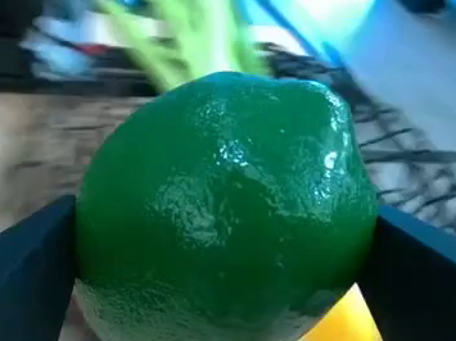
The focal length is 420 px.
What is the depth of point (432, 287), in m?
0.074
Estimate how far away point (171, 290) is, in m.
0.083
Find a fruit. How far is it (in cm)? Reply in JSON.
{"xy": [96, 237], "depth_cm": 8.8}
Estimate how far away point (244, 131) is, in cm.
8.2
